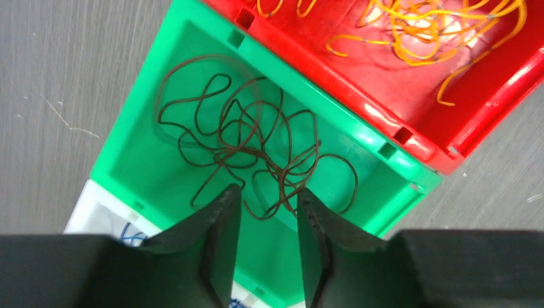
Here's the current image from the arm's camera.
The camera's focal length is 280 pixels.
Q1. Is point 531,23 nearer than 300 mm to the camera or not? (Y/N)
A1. Y

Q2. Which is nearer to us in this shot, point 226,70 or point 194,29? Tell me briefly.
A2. Weighing point 226,70 against point 194,29 for camera distance, the nearer is point 194,29.

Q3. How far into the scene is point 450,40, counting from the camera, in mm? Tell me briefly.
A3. The range from the camera to point 450,40 is 175 mm.

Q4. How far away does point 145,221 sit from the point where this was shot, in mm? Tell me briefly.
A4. The camera is separated from point 145,221 by 168 mm.

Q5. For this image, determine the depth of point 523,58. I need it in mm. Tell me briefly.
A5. Along the camera's viewing axis, point 523,58 is 144 mm out.

